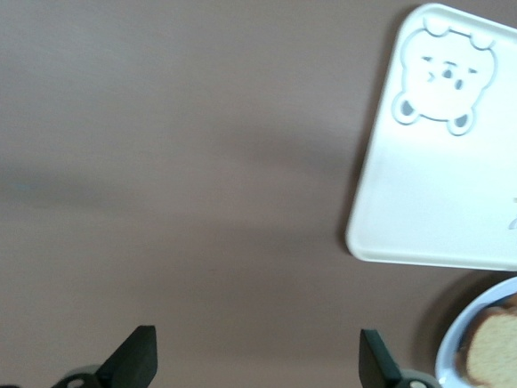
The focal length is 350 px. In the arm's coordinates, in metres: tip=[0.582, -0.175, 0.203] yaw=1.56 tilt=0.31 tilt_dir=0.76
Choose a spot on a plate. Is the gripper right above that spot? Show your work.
Plate: at (450, 357)
Spot straight below the gripper: (226, 220)
Error right in the picture ≈ 0.280 m
Error up in the picture ≈ -0.211 m
Picture right, in the arm's axes = (cos(yaw), sin(yaw)) = (cos(1.56), sin(1.56)) = (0.011, 1.000)
Picture up, in the arm's axes = (-sin(yaw), cos(yaw)) = (-1.000, 0.011)
Move = error right × picture right + error up × picture up = 0.280 × (0.011, 1.000) + (-0.211) × (-1.000, 0.011) = (0.214, 0.278) m
Target = tip + move = (0.582, -0.175) + (0.214, 0.278) = (0.796, 0.103) m
Length of the move = √(0.214² + 0.278²) = 0.351 m
Lined up (within 0.02 m)? 0.351 ≥ 0.02, so no
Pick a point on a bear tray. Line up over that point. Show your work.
Bear tray: at (464, 187)
Spot straight below the gripper: (226, 220)
Error right in the picture ≈ 0.278 m
Error up in the picture ≈ 0.016 m
Picture right, in the arm's axes = (cos(yaw), sin(yaw)) = (cos(1.56), sin(1.56)) = (0.011, 1.000)
Picture up, in the arm's axes = (-sin(yaw), cos(yaw)) = (-1.000, 0.011)
Move = error right × picture right + error up × picture up = 0.278 × (0.011, 1.000) + 0.016 × (-1.000, 0.011) = (-0.013, 0.278) m
Target = tip + move = (0.582, -0.175) + (-0.013, 0.278) = (0.569, 0.103) m
Length of the move = √((-0.013)² + 0.278²) = 0.278 m
Lined up before moving (within 0.02 m)? 0.278 ≥ 0.02, so no
